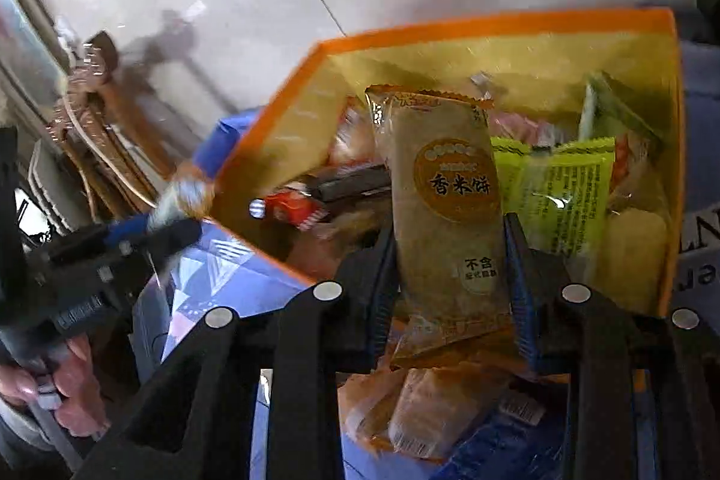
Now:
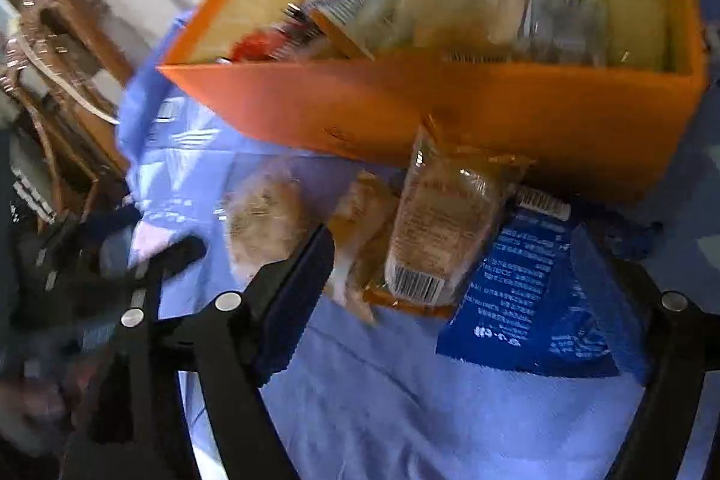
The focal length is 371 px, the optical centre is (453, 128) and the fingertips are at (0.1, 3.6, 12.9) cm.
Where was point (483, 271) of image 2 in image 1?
[465, 447]
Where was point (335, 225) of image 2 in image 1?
[351, 387]
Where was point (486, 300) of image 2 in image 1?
[467, 465]
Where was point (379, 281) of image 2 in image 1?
[384, 437]
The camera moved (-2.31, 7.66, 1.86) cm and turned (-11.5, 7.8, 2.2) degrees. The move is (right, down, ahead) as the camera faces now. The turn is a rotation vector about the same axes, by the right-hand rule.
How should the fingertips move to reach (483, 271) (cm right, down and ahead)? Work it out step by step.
Same point in image 1: (465, 447)
Lens distortion: too large to triangulate
Depth ≈ 15.9 cm
Right of the camera ≈ 1.3 cm
Down from the camera ≈ 6.4 cm
Offset = (right, down, depth) − fingertips = (1.3, 6.4, 15.9) − (0.1, 3.6, 12.9) = (1.2, 2.8, 3.0) cm
Is that point where the fingertips would close? no
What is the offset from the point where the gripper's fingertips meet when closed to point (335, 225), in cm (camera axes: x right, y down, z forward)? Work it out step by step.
Same point in image 1: (351, 387)
Lens distortion: too large to triangulate
Depth ≈ 19.7 cm
Right of the camera ≈ -6.7 cm
Down from the camera ≈ 5.5 cm
Offset = (right, down, depth) − fingertips = (-6.7, 5.5, 19.7) − (0.1, 3.6, 12.9) = (-6.8, 1.9, 6.8) cm
Is that point where the fingertips would close? no
